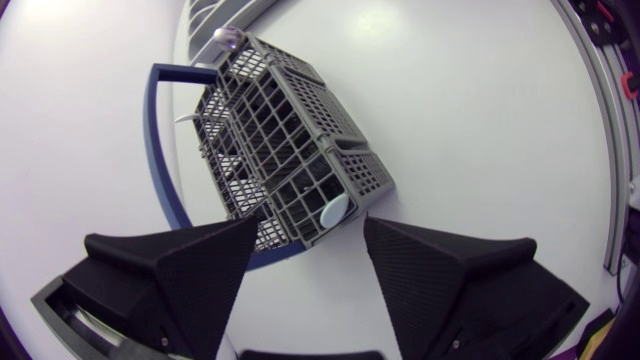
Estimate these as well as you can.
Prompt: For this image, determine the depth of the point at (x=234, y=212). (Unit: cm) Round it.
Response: Close to 24 cm.

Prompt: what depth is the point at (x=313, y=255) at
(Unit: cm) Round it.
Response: Looks like 32 cm.

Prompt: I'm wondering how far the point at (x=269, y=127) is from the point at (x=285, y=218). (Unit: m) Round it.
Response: Around 0.08 m, point to point.

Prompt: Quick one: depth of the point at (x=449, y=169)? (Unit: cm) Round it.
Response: Estimated at 22 cm.

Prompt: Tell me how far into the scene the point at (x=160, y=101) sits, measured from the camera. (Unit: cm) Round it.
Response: Approximately 57 cm.

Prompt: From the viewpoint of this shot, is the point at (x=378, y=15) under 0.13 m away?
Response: no

